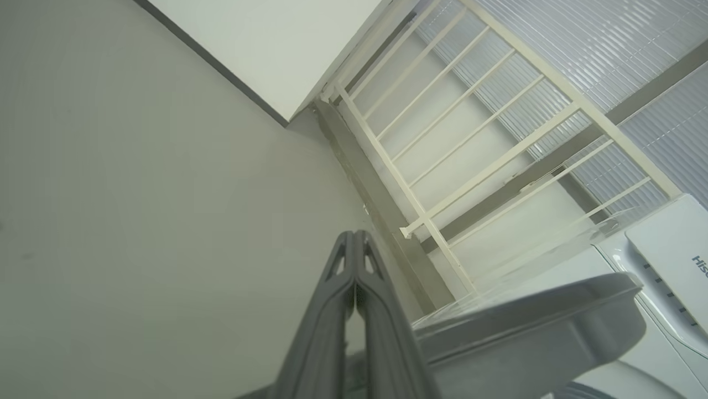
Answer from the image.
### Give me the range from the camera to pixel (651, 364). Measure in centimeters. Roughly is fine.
36 cm

